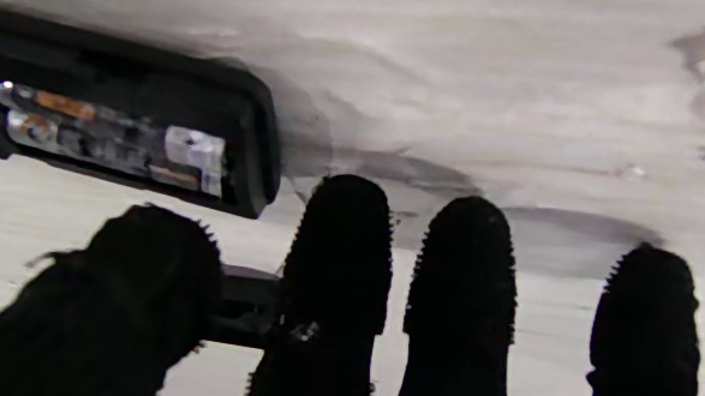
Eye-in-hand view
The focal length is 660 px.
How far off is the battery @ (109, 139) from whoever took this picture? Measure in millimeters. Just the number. 121
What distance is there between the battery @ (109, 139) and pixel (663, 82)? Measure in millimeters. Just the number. 92
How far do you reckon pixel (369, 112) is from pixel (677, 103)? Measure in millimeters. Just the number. 49
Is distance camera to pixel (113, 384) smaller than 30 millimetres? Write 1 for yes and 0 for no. 0
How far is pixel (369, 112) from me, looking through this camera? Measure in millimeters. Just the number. 114
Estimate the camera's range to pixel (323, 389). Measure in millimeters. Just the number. 106
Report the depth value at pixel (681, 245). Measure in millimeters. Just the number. 120
